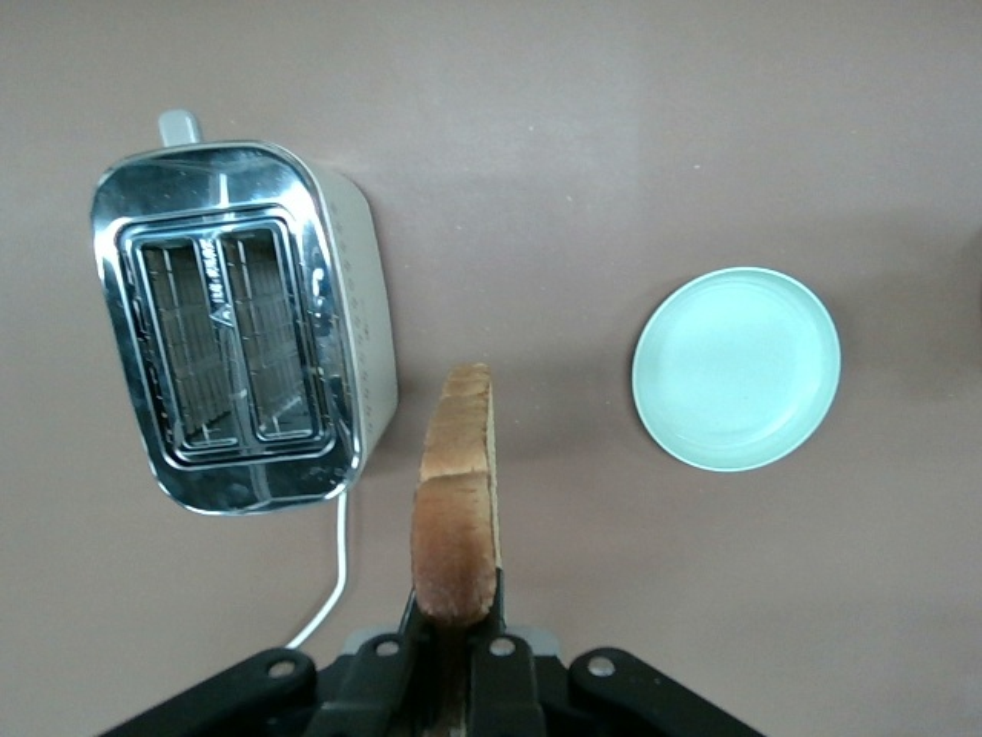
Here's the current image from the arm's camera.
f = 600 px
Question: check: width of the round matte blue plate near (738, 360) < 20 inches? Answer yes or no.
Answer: Yes.

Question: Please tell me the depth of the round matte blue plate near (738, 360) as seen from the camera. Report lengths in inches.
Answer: Maybe 22.8 inches.

